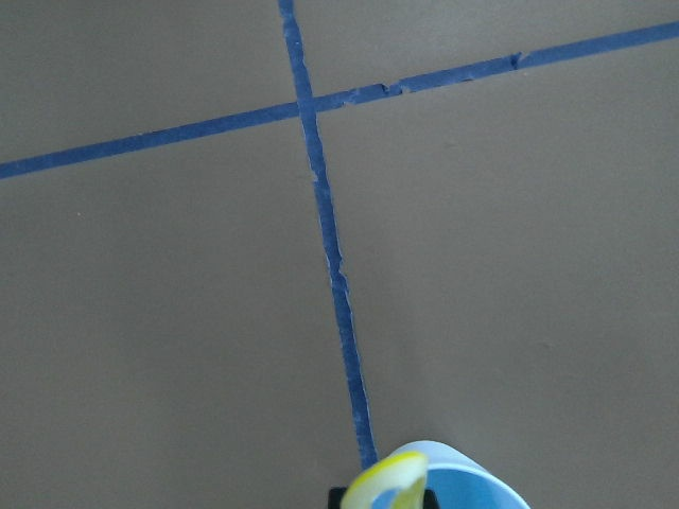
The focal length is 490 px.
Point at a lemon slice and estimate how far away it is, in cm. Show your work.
Location: (401, 472)
Edges: (355, 480), (425, 480)
Size in the image = 425 − 355 = 70 px
True size ≈ 2.0 cm
Distance from the camera = focal length × true size / size in the image = 490 × 2.0 / 70 = 14.0 cm
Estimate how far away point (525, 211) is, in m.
0.282
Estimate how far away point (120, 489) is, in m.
0.280
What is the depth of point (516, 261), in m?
0.279
